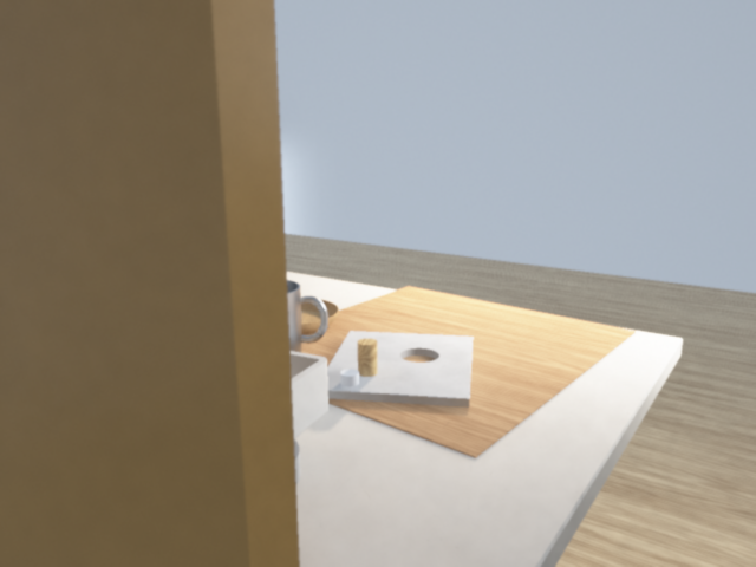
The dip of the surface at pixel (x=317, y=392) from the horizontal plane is 90°.
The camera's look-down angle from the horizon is 15°.
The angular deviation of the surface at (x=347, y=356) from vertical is 90°.
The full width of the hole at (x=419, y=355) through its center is 5.1 cm.
